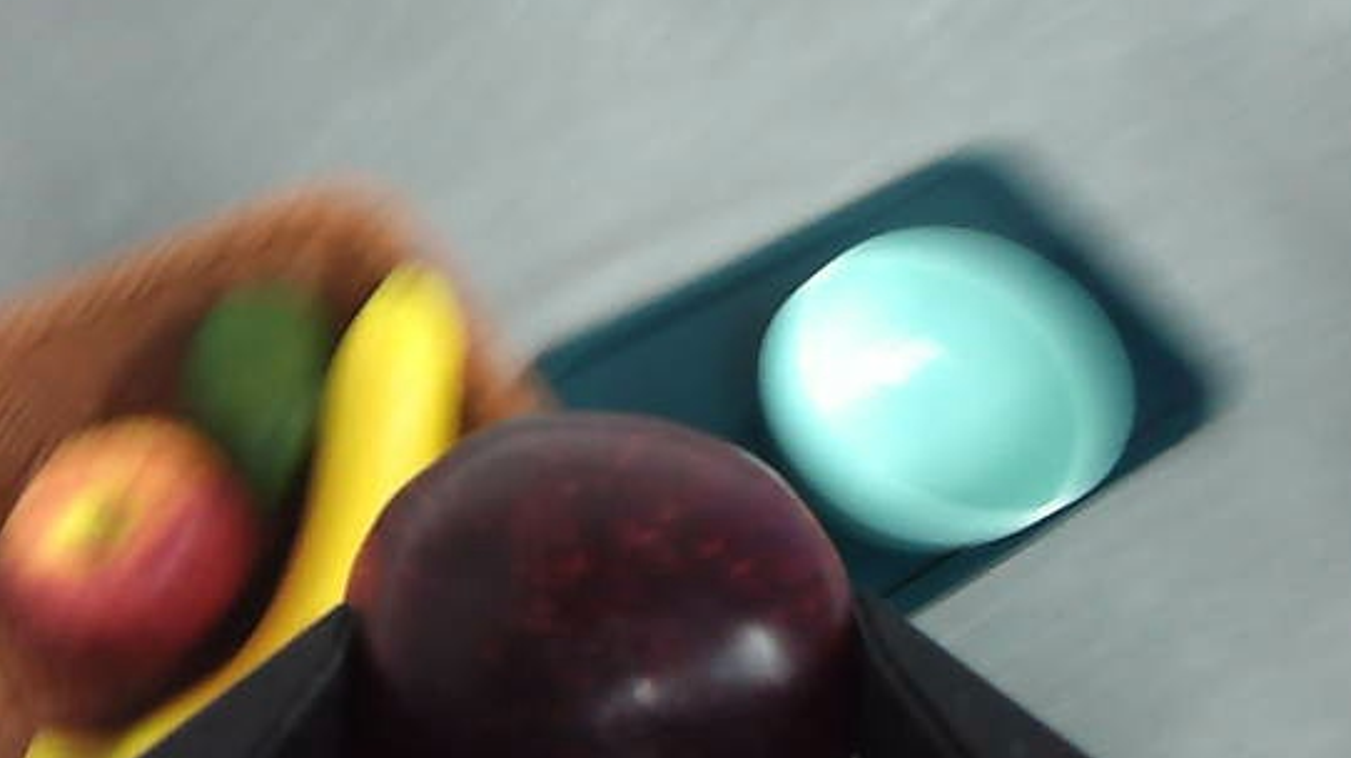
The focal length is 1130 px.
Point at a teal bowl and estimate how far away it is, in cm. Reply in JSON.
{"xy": [943, 377], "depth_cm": 47.0}
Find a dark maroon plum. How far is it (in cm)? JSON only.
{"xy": [609, 652], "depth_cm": 9.8}
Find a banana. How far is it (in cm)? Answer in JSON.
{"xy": [395, 382], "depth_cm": 37.7}
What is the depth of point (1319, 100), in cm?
58.8
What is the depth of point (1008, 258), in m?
0.518
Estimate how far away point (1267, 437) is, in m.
0.485
